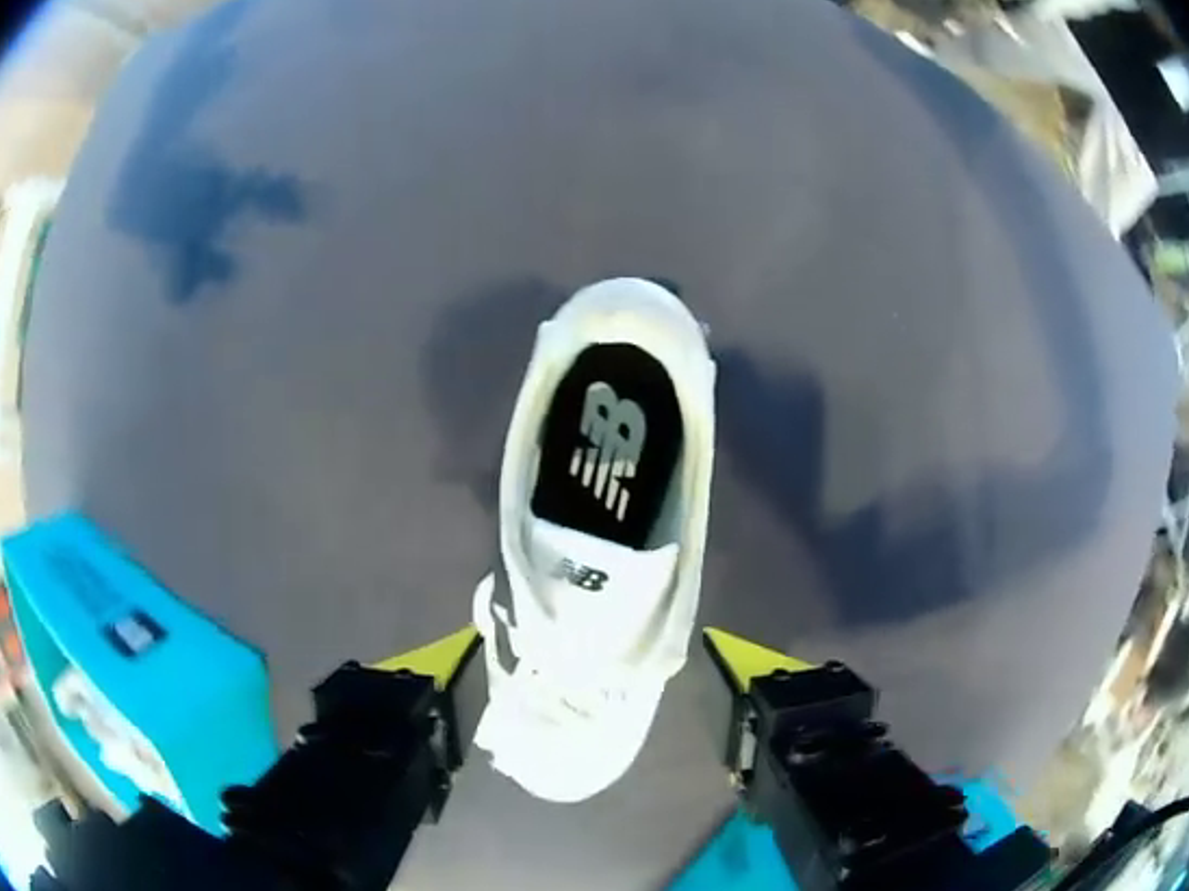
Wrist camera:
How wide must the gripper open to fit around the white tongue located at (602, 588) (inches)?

roughly 1.7 inches

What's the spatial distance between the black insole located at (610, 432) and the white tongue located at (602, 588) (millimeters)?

Around 77 millimeters, point to point.

